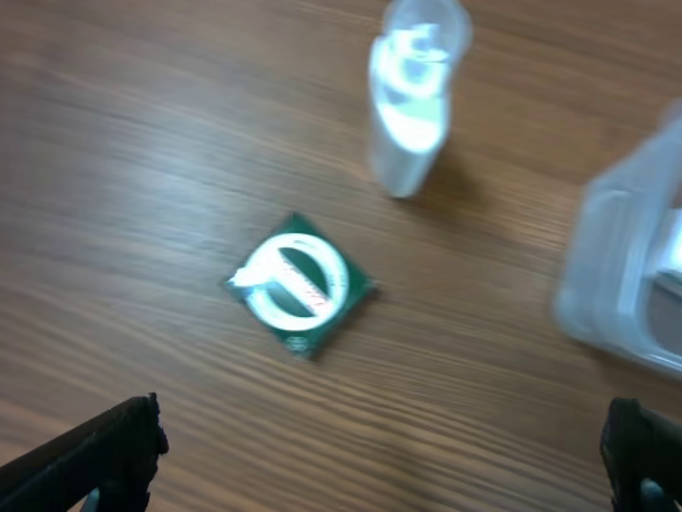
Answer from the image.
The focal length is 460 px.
pixel of the green sachet - (300, 285)
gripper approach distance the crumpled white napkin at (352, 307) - No crumpled white napkin in this image
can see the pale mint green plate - Nope
